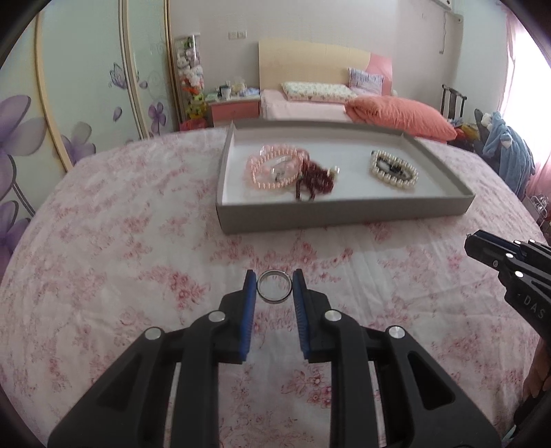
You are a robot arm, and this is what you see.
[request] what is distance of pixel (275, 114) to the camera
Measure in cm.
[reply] 132.6
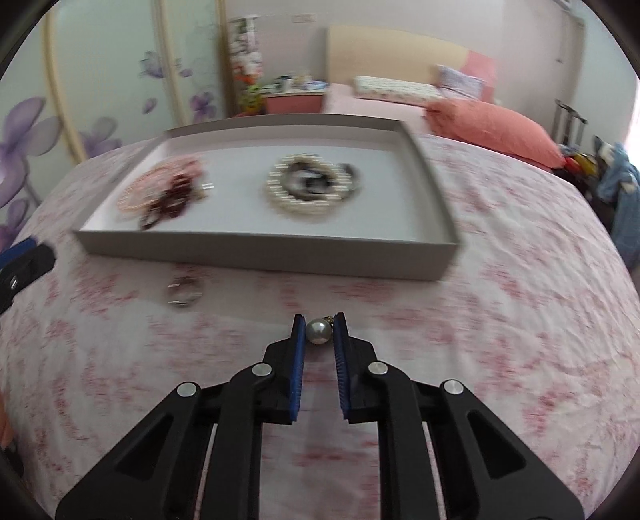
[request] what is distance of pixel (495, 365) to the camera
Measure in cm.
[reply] 10.8
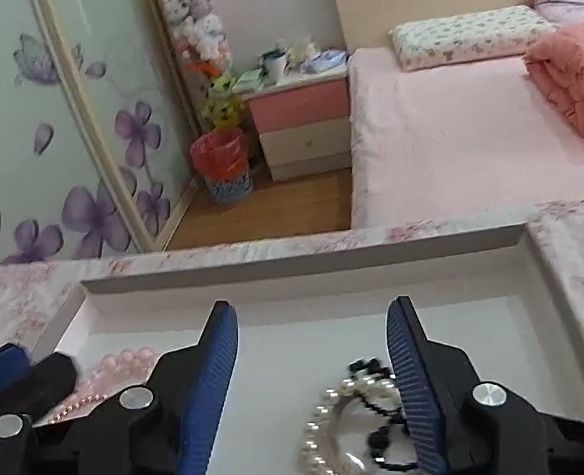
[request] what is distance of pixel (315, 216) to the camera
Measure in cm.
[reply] 179.3
